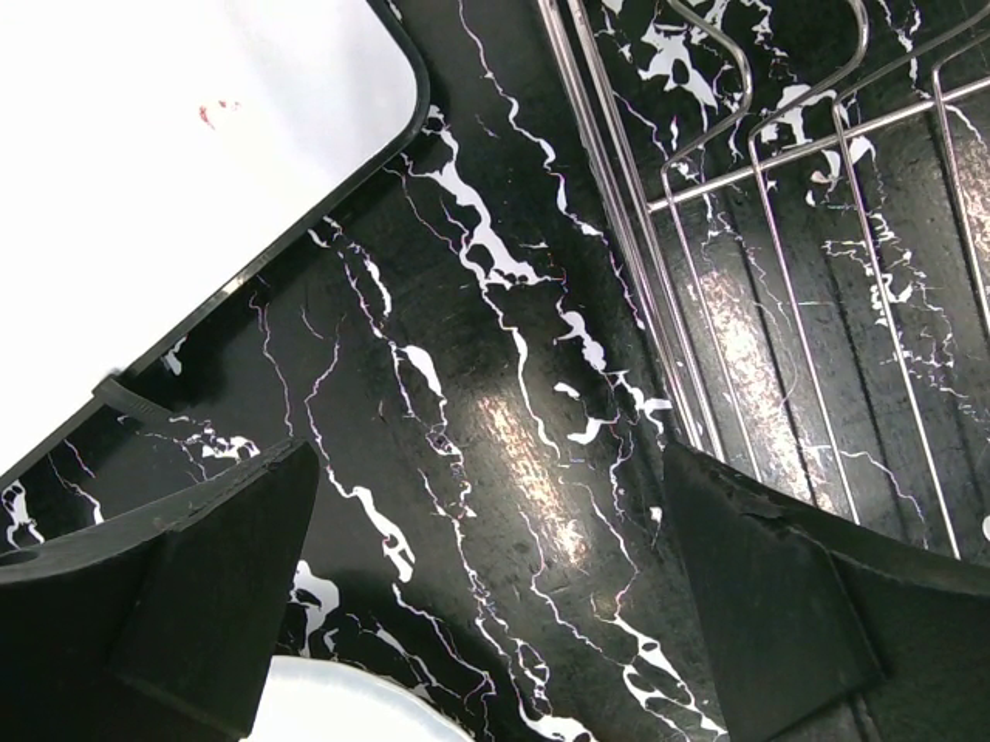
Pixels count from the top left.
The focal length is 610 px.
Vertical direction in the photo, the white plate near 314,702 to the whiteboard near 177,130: up.
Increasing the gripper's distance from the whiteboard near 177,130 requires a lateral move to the right.
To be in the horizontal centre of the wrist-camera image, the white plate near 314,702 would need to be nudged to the right.
